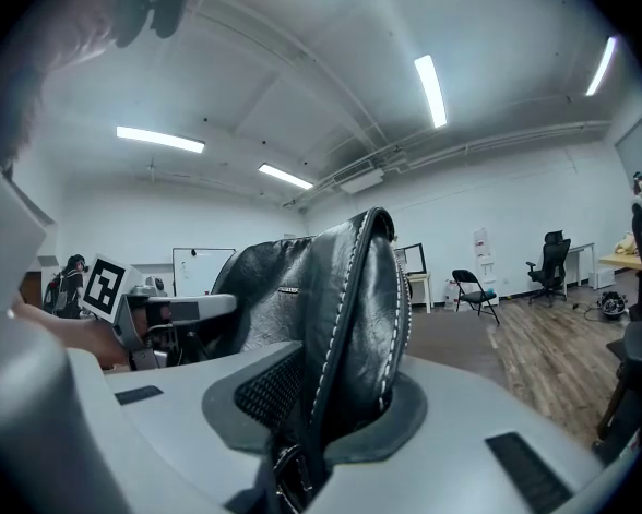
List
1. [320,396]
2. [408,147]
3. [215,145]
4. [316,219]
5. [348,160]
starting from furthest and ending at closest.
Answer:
[316,219] > [348,160] > [408,147] > [215,145] > [320,396]

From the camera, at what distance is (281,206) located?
4549 millimetres

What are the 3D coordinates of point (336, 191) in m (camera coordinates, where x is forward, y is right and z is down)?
(4.407, 0.441, -1.826)

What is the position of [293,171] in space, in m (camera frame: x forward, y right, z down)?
(3.536, -0.639, -1.966)

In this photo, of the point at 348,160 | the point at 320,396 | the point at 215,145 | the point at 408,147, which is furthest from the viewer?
the point at 348,160

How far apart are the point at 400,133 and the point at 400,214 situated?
5.713 feet

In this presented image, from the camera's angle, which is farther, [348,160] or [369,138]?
[348,160]

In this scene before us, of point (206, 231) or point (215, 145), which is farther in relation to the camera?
point (206, 231)

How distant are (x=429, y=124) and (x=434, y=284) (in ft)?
10.74

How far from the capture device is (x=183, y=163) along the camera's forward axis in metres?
2.29

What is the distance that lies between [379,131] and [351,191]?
4.982ft

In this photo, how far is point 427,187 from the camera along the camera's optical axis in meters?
2.96

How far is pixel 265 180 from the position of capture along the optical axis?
142.52 inches

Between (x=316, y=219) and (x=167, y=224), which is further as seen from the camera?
(x=316, y=219)

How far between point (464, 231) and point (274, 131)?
12.751ft

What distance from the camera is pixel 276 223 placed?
4.35 metres

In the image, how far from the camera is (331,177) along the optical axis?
3483mm

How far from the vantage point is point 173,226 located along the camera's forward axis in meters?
2.44

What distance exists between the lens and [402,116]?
2.37 metres

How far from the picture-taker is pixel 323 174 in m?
3.86

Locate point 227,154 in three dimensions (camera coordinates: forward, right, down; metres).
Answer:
(2.557, -1.742, -1.925)

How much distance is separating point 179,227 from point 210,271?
103.4 centimetres

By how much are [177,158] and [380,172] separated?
395.1 centimetres
